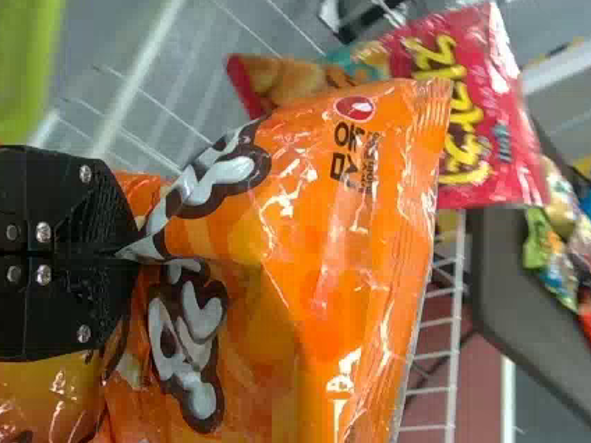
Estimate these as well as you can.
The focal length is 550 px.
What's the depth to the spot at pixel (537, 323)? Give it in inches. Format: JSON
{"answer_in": 44.9}
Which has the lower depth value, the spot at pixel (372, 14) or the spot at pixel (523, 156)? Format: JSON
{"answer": "spot at pixel (523, 156)"}
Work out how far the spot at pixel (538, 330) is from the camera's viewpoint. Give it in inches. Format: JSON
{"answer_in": 44.8}
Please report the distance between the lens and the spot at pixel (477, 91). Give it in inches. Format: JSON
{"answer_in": 16.8}
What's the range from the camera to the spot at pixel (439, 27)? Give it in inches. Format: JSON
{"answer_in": 17.5}
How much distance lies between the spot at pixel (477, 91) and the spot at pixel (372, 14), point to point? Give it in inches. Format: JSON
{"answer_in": 96.6}
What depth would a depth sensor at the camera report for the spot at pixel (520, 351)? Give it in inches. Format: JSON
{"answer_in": 41.7}
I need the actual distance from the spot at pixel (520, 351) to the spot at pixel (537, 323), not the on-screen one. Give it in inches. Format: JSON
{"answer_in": 4.5}
